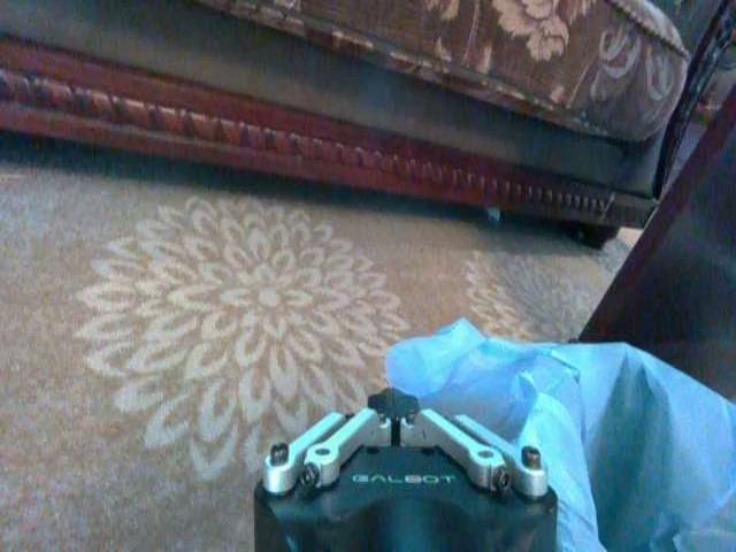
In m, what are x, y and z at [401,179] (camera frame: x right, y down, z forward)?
(0.055, -0.146, 0.730)

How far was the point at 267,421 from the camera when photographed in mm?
421

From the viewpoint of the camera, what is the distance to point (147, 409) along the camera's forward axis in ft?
1.258

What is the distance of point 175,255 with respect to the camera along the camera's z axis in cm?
53.8

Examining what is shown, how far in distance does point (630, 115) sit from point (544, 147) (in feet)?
0.566

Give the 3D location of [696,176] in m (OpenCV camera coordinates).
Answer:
(0.421, -0.101, 0.487)

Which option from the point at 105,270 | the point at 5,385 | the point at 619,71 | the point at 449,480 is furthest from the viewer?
the point at 619,71

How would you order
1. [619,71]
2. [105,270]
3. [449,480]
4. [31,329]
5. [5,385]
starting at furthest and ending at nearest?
[619,71] > [105,270] > [31,329] > [5,385] > [449,480]

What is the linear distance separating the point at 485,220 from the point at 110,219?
2.803ft

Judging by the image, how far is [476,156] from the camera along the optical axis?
2.645 ft

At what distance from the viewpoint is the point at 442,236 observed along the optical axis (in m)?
0.881

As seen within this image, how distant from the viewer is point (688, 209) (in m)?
0.492

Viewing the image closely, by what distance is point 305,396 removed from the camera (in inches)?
18.14

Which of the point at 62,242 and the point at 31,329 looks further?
the point at 62,242

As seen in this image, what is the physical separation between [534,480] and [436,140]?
2.213ft

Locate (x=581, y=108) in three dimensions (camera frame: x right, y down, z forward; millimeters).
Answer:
(404, -250, 726)

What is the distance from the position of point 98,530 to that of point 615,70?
3.080 ft

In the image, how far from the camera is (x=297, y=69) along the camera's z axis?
57.4 cm

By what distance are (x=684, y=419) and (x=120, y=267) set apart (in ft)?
1.912

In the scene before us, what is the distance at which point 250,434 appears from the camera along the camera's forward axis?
0.405 meters

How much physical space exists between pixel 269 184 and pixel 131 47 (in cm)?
30.0

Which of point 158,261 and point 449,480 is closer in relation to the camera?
point 449,480

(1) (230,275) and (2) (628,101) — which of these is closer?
(1) (230,275)
